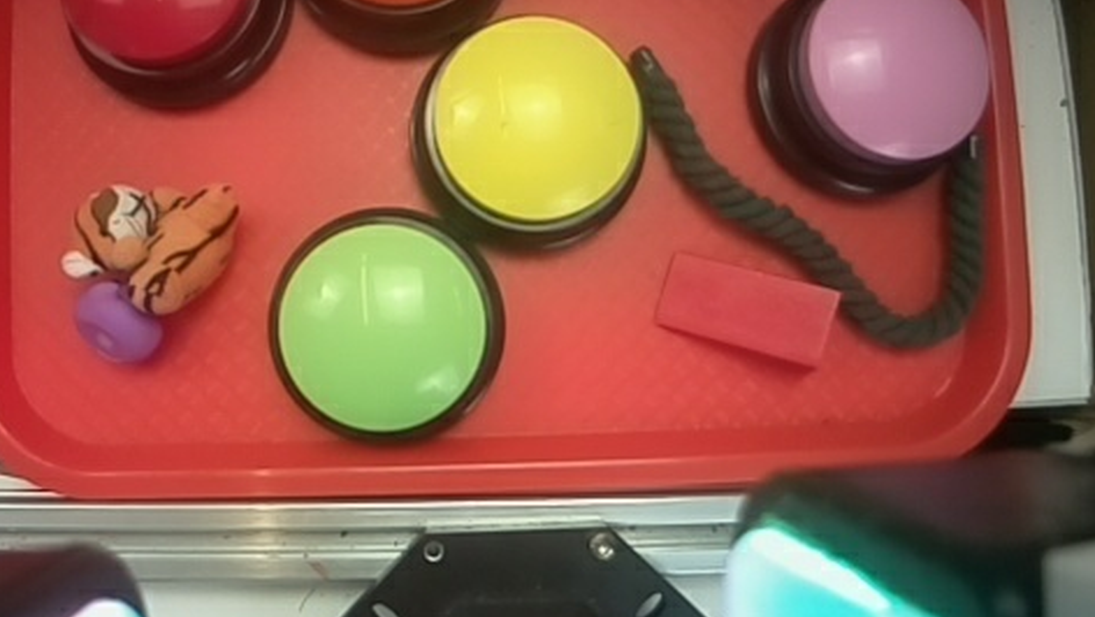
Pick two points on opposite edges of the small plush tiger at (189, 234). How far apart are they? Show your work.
True size ~ 4.6 cm
Edge pixels: (163, 315), (204, 189)
Size in the image = sqrt((204 - 163)**2 + (315 - 189)**2) = 133 px
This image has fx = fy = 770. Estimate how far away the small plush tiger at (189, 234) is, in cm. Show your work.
Depth = focal length * true size / size in the image = 770 * 4.6 / 133 = 26.6 cm
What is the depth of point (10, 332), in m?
0.288
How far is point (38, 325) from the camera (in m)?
0.288
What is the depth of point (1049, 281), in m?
0.301
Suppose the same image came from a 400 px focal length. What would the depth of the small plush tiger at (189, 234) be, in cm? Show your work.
Depth = focal length * true size / size in the image = 400 * 4.6 / 133 = 13.8 cm
